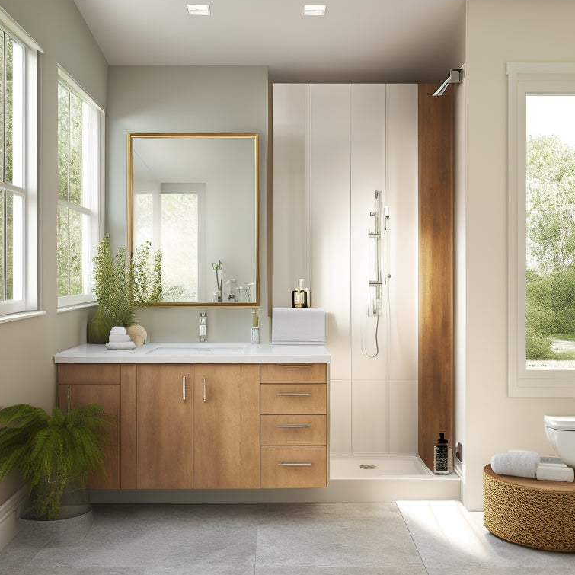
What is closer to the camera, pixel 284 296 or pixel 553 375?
pixel 553 375

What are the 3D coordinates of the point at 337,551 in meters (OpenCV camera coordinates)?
(0.23, 1.23, 2.85)

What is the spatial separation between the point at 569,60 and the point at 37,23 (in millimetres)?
2774

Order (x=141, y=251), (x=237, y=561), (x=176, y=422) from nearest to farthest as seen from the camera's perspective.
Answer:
(x=237, y=561), (x=176, y=422), (x=141, y=251)

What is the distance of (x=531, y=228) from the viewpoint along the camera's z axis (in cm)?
336

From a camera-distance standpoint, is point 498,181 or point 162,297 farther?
point 162,297

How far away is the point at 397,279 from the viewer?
4082 millimetres

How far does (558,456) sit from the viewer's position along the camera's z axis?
3.17 m

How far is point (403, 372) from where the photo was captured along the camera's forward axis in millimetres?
4095

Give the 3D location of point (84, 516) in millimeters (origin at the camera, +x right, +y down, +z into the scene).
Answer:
(-992, 1118, 2984)

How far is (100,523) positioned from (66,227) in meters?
1.65

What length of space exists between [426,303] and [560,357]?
871mm

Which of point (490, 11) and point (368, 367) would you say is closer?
point (490, 11)

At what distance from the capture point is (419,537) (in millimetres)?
3003

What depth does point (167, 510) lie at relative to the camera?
3.37 metres

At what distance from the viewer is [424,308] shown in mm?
3930

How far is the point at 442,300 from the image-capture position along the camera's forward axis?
3.79 metres

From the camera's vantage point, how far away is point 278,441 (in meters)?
3.27

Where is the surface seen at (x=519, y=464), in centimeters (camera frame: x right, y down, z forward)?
(112, 85, 294)

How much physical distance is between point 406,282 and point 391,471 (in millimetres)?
1217

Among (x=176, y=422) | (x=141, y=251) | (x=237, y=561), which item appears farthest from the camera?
(x=141, y=251)

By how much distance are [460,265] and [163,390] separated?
1808 millimetres

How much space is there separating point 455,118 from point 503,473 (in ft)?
6.71
